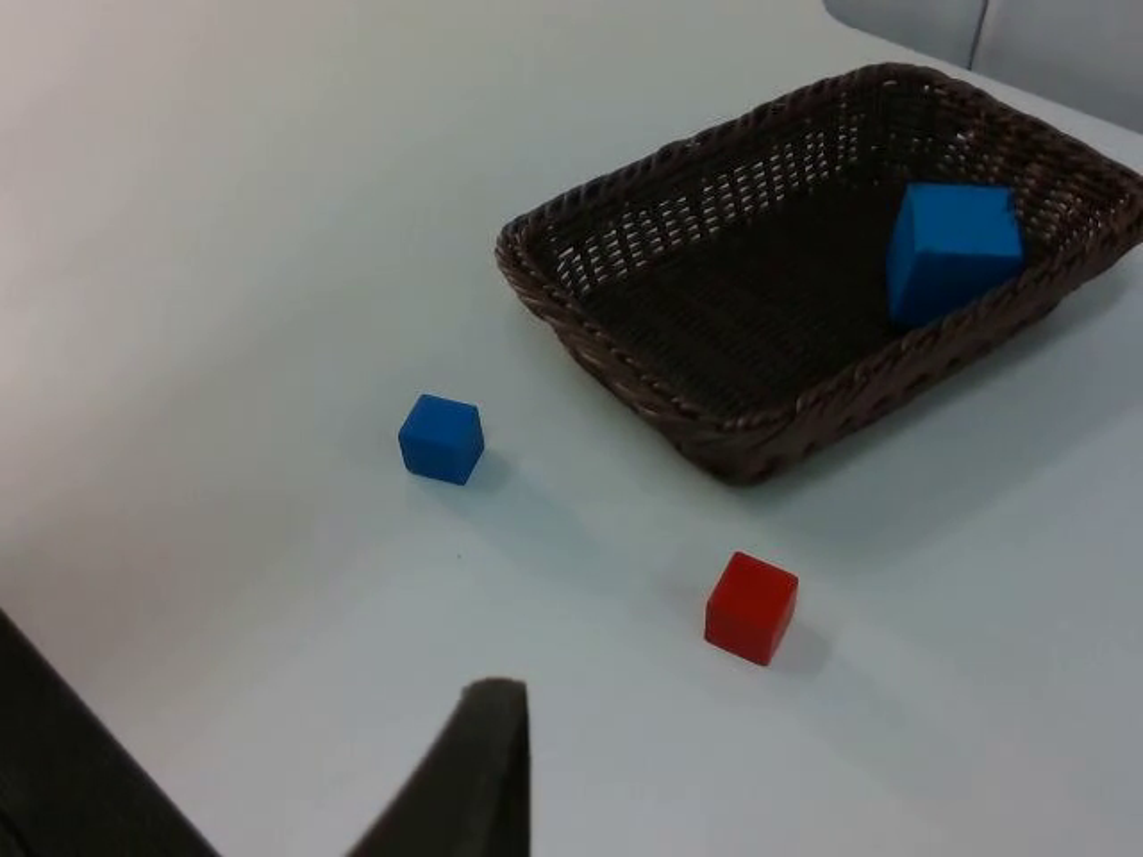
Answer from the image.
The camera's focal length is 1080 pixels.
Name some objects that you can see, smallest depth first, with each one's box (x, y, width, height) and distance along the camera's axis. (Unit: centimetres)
- red cube: [705, 552, 93, 114], 42.7 cm
- blue cube: [398, 395, 86, 91], 49.4 cm
- blue cube: [888, 184, 135, 143], 51.7 cm
- dark brown wicker basket: [496, 64, 647, 420], 58.4 cm

